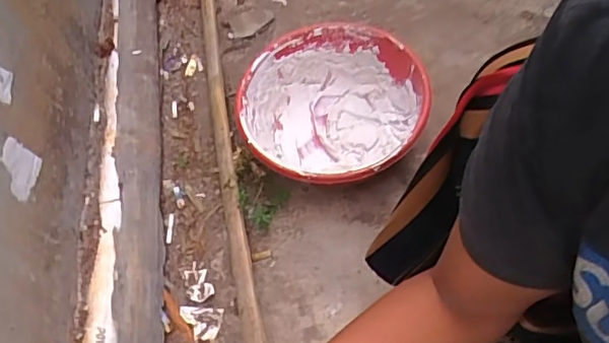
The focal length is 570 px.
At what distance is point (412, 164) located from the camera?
2.650 ft

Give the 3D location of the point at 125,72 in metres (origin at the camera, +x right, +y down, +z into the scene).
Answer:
(-0.271, -0.150, 0.861)

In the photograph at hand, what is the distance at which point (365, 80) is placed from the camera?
35.00 inches

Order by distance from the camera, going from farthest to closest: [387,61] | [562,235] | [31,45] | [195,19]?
[195,19] > [387,61] > [31,45] > [562,235]

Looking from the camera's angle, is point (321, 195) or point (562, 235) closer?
point (562, 235)

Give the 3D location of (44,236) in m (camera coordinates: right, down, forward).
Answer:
(-0.302, 0.076, 0.659)

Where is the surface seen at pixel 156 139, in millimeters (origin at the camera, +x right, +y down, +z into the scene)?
(-218, -47, 840)

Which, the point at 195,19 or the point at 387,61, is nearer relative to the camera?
the point at 387,61

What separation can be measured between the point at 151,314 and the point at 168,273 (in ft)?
0.244

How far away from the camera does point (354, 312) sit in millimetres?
732

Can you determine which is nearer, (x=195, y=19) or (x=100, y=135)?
(x=100, y=135)

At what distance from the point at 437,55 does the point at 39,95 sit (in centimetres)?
60.0

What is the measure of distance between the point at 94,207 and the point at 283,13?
468 mm

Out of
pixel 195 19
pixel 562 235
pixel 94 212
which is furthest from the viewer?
pixel 195 19

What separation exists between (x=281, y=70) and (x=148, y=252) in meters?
0.333

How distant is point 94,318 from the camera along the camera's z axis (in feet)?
2.292

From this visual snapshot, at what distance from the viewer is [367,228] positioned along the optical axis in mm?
780

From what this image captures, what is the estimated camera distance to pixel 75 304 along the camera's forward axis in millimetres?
703

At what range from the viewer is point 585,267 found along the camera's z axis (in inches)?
12.39

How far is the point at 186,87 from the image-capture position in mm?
923

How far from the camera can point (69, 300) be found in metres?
0.697

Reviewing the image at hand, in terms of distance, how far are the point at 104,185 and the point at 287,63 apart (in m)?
0.322
